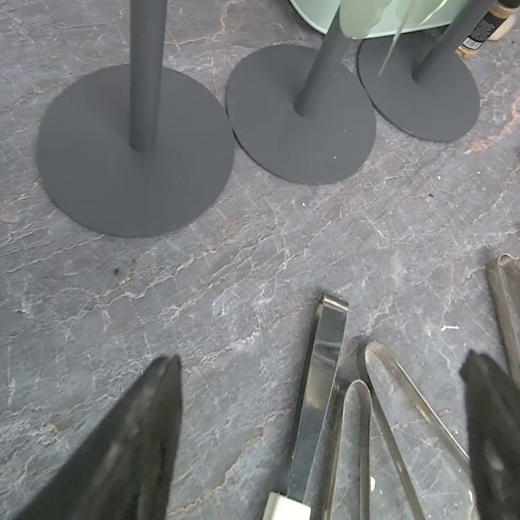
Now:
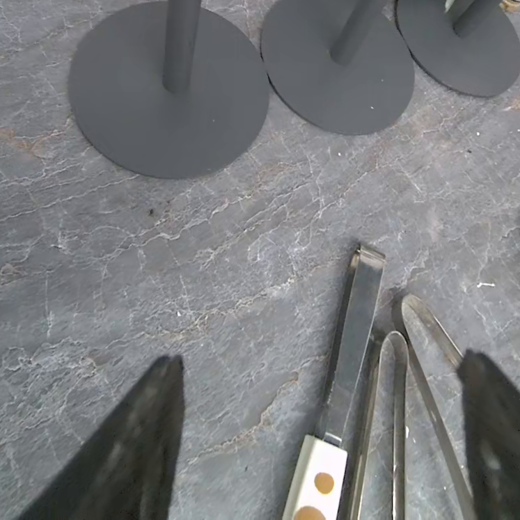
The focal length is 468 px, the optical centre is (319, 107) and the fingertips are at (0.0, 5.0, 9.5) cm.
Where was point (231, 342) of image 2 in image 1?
[195, 400]
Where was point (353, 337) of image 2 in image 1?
[318, 386]
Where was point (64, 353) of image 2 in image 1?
[25, 420]
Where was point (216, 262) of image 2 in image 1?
[180, 319]
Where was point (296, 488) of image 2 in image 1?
out of view
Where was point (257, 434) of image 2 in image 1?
[221, 494]
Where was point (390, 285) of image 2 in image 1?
[354, 333]
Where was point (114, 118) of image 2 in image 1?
[80, 179]
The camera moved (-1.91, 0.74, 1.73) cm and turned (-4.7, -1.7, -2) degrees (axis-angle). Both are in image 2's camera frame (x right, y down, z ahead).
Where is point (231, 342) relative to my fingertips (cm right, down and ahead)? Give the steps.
Match in image 1: (195, 400)
Lens distortion: small
With the camera's turn undone = (195, 400) rotated by (4.7, 1.7, 2) degrees = (206, 343)
Parallax in x = 206 - 231 = -25 px
Pixels from centre = 206 - 319 = -113 px
Depth = (focal length × move right - pixels from centre × move ahead) / parallax = (468 × (-1.91) - (-113) × 1.73) / (-25) = (-893.88 - (-195.49)) / (-25) = -698.39 / (-25) = 27.9 cm
Right of the camera ≈ -5.2 cm
Down from the camera ≈ 13.2 cm
Offset = (right, down, depth) - fingertips = (-5.2, 13.2, 27.9) - (0.0, 5.0, 9.5) = (-5.2, 8.2, 18.4) cm
If I closed now, would that point be between the fingertips? no
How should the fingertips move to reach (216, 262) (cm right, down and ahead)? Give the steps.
Match in image 1: (180, 319)
Lens distortion: small
With the camera's turn undone = (180, 319) rotated by (4.7, 1.7, 2) degrees = (193, 268)
Parallax in x = 193 - 216 = -23 px
Pixels from centre = 193 - 319 = -126 px
Depth = (focal length × move right - pixels from centre × move ahead) / parallax = (468 × (-1.91) - (-126) × 1.73) / (-23) = (-893.88 - (-217.98)) / (-23) = -675.9 / (-23) = 29.4 cm
Right of the camera ≈ -6.5 cm
Down from the camera ≈ 9.2 cm
Offset = (right, down, depth) - fingertips = (-6.5, 9.2, 29.4) - (0.0, 5.0, 9.5) = (-6.5, 4.2, 19.9) cm
If I closed now, would that point be between the fingertips? no
